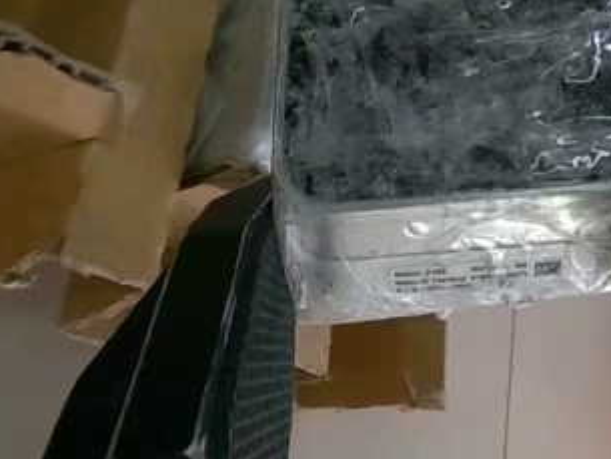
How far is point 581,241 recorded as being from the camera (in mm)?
87

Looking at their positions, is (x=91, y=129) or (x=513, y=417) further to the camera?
(x=513, y=417)

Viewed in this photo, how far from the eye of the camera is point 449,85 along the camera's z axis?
0.091 metres

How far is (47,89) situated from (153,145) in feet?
0.104

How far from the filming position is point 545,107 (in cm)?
8.7

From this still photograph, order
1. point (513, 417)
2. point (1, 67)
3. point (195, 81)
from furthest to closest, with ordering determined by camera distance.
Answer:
1. point (513, 417)
2. point (195, 81)
3. point (1, 67)

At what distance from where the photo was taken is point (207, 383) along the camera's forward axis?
0.217 feet

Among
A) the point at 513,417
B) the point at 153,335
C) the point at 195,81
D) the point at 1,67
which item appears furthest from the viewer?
the point at 513,417

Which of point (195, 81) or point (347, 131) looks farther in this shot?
point (195, 81)

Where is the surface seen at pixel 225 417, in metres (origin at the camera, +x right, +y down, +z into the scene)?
(-0.006, 0.015, 0.066)

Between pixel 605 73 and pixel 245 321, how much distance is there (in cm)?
5.0

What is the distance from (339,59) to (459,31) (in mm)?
15

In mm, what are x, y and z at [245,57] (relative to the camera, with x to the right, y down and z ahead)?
(-11, -33, 148)

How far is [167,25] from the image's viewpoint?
5.83 inches

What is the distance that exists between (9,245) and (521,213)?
3.07 inches

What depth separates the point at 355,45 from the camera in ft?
0.315

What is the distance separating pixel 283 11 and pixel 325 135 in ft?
0.072

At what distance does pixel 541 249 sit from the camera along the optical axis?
8.8 centimetres

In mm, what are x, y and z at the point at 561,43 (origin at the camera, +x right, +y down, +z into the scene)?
(31, -22, 91)

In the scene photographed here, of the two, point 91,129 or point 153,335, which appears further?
point 91,129

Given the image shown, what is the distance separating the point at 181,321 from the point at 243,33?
91 mm

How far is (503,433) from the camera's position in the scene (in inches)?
10.55

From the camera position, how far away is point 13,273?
0.396 feet
